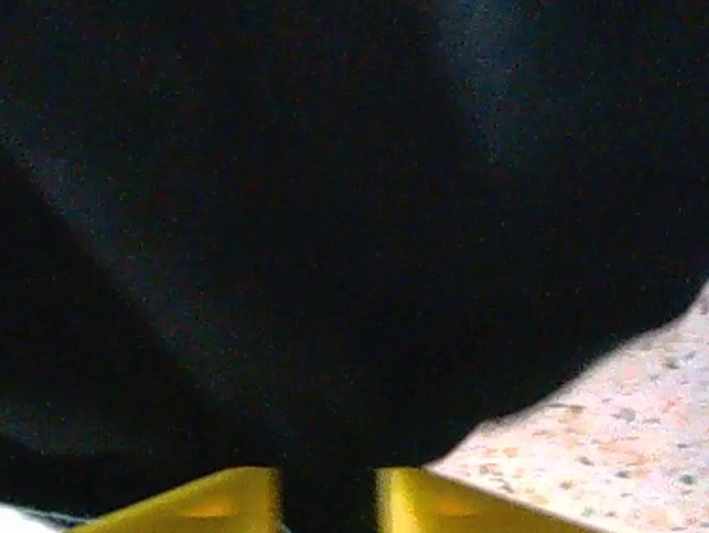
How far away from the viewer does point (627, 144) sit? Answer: roughly 93 mm
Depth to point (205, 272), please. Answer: roughly 115 mm
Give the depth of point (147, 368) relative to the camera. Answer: roughly 129 mm
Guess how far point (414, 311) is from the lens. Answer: roughly 114 mm
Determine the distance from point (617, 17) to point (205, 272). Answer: roughly 69 mm
